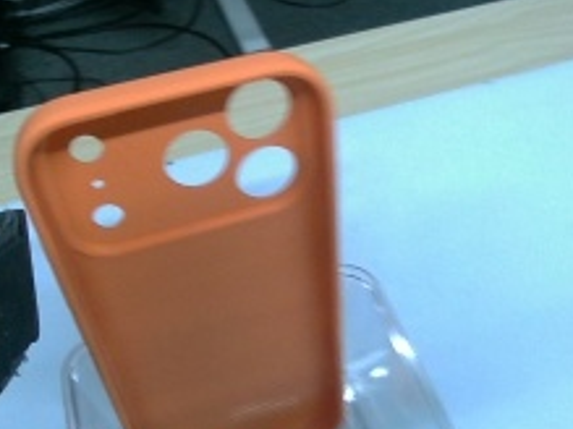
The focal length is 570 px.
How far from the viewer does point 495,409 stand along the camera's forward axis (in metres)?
0.235

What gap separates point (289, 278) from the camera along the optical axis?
16.5cm

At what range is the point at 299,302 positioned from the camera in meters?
0.171

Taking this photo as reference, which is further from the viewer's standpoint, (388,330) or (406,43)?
(406,43)

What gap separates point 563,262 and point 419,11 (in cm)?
137.1

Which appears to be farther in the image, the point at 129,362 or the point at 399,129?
the point at 399,129

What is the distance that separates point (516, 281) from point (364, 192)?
8.4 cm

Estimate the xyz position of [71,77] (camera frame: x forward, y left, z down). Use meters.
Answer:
(1.364, 0.529, -0.339)

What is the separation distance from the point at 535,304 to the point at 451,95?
0.139 m

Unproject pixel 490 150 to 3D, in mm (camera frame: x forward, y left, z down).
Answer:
(319, -113, -36)

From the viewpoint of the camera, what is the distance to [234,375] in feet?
0.597

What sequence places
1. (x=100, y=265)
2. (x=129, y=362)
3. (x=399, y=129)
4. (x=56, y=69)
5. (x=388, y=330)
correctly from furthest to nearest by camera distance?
(x=56, y=69)
(x=399, y=129)
(x=388, y=330)
(x=129, y=362)
(x=100, y=265)

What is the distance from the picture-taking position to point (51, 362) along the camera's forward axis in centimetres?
24.9

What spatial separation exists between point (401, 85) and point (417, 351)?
197 mm

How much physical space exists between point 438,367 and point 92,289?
0.157 m

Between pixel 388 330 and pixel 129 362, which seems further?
pixel 388 330

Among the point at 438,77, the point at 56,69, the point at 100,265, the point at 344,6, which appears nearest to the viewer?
the point at 100,265

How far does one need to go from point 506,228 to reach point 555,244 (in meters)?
0.024

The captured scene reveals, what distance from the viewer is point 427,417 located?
0.232 meters

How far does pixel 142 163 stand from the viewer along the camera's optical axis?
13.4cm

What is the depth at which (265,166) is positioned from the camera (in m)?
0.309

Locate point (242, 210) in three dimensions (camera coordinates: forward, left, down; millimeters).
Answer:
(150, 12, -1)

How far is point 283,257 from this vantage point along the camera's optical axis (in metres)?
0.160
